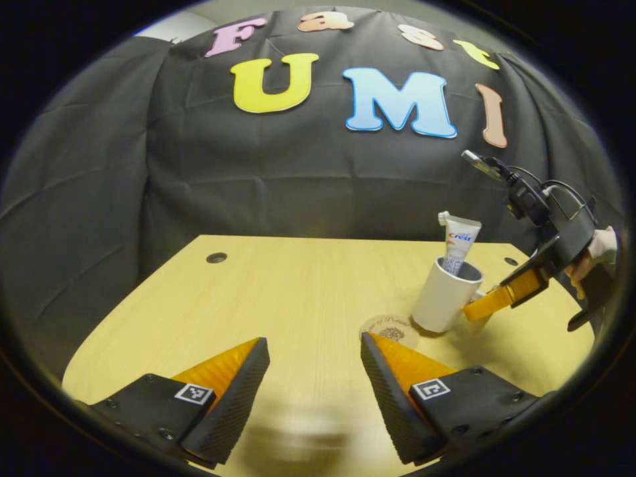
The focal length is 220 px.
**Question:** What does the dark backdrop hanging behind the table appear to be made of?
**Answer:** Black fabric

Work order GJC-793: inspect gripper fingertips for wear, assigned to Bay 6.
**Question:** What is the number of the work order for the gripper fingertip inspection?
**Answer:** GJC-793

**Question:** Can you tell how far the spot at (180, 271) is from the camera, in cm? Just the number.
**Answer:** 49.0

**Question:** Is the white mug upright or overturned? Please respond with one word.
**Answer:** Upright

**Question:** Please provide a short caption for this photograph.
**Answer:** Two grippers operate at a table in front of a dark backdrop decorated with colourful letters.

